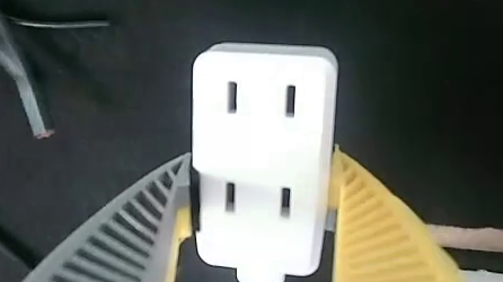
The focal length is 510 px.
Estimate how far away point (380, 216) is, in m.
0.106
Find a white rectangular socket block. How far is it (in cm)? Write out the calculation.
Position in the image: (264, 98)
Edges: (193, 163), (329, 169)
Size in pixels = √((329 - 193)² + (169 - 163)²) = 136 px
True size ≈ 3.2 cm
Distance = focal length · true size / size in pixels = 510 · 3.2 / 136 = 12.0 cm
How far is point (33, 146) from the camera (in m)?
0.196
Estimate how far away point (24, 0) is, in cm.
18.3
